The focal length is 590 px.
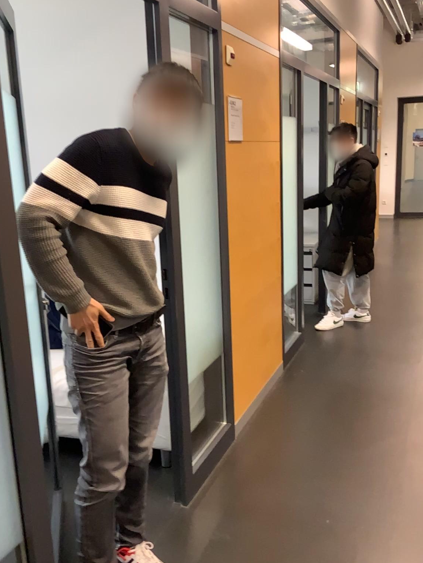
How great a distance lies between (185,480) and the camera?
8.66 ft

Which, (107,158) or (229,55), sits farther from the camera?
(229,55)

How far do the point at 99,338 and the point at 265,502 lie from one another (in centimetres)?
128

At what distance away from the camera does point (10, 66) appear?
1427mm

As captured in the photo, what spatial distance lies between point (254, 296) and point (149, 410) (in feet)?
5.09

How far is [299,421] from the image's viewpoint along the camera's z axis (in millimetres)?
3371

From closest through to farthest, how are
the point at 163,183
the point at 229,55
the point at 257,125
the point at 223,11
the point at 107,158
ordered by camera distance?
the point at 107,158 → the point at 163,183 → the point at 223,11 → the point at 229,55 → the point at 257,125

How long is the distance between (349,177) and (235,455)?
268 centimetres

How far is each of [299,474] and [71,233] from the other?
172 cm

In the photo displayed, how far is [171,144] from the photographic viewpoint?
1.89 m

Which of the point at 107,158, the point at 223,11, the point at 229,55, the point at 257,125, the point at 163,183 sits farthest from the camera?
the point at 257,125

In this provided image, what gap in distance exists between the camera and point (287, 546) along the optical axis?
7.54 feet

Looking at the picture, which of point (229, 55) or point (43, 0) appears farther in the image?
point (43, 0)

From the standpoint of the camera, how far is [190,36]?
3.01m

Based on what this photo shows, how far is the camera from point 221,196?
9.55 feet

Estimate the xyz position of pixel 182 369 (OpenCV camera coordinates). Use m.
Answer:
(-0.12, 0.37, 2.50)

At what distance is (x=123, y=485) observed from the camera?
2.07m

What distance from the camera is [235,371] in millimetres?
3289

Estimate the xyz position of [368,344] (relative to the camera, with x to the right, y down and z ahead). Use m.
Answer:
(1.23, 0.49, 4.62)

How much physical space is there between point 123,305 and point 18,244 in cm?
39

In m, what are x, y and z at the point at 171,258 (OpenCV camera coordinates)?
(-0.16, -0.09, 2.30)

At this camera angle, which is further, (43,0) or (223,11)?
(43,0)

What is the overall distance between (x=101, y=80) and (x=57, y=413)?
6.63 feet
